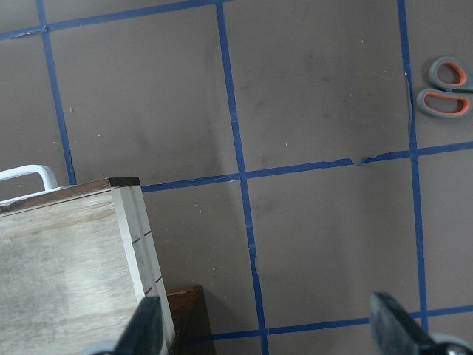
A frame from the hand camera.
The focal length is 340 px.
The separation between the fingertips and the handle at x=459, y=97 measures 17.4 in.
